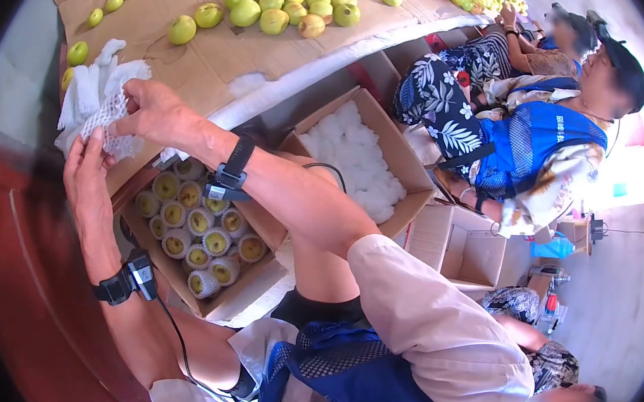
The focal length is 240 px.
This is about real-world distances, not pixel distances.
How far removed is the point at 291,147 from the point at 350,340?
477 mm

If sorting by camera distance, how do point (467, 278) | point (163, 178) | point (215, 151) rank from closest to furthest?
point (215, 151) → point (163, 178) → point (467, 278)

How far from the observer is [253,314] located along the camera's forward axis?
0.752 metres

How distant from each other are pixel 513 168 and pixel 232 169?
0.668 m

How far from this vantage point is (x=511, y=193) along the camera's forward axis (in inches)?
21.77

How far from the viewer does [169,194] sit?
0.568m

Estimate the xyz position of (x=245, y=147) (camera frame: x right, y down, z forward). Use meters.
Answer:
(-0.086, -0.060, 0.252)

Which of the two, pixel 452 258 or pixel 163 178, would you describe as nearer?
pixel 163 178

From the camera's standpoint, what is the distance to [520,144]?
0.443 meters

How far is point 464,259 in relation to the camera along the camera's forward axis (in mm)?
979

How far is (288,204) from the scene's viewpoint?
0.950ft

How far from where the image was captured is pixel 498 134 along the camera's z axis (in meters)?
0.514

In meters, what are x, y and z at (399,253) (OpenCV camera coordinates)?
(0.090, 0.062, 0.263)

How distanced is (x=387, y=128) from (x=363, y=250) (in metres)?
0.528

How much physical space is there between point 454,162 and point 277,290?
730mm

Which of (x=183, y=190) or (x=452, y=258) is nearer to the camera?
(x=183, y=190)

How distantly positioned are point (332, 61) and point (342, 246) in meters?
0.385

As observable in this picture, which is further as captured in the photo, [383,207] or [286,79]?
[383,207]

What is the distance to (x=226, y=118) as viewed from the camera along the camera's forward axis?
1.247 ft

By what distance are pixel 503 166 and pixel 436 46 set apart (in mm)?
973

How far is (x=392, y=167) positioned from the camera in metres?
0.793

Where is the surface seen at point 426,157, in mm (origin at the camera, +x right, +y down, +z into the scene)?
(469, -197, 990)

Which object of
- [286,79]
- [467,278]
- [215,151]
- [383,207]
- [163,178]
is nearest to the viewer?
[215,151]
